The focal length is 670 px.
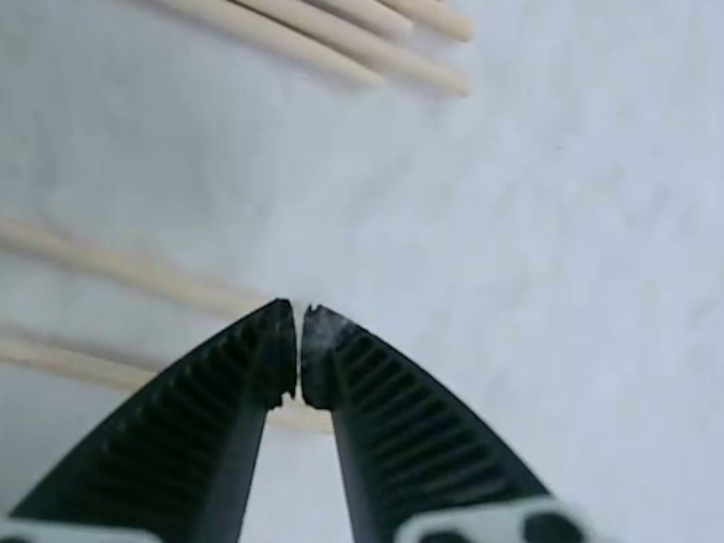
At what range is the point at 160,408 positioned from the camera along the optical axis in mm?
103

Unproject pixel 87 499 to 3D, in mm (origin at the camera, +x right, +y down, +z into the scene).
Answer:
(-35, 29, 85)

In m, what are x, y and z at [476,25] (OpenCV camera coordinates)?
(0.029, -0.062, 0.169)

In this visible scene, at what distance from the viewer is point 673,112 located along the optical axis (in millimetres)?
184

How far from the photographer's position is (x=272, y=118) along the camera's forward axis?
0.531ft

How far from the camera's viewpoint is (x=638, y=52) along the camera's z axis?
0.18m

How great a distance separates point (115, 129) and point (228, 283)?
4.6cm

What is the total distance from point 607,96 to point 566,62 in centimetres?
1.5

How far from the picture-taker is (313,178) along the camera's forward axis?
16.6cm

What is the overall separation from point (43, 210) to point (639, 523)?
0.18 metres

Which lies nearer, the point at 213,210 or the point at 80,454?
the point at 80,454

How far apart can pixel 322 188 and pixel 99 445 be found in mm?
90

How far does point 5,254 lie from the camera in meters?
0.15

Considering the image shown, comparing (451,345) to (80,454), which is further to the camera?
(451,345)

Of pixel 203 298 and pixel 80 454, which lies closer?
pixel 80 454

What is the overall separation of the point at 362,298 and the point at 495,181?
47mm

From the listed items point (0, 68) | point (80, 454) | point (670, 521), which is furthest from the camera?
point (670, 521)

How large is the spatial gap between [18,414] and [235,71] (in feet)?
0.33

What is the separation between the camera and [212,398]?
4.26 inches

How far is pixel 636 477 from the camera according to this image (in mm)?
199

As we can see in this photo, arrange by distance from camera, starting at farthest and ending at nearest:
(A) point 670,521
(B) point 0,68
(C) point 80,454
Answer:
(A) point 670,521 > (B) point 0,68 > (C) point 80,454

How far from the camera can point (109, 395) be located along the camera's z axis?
0.16 m

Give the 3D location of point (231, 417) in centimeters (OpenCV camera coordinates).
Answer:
(-2.1, 2.3, 10.5)
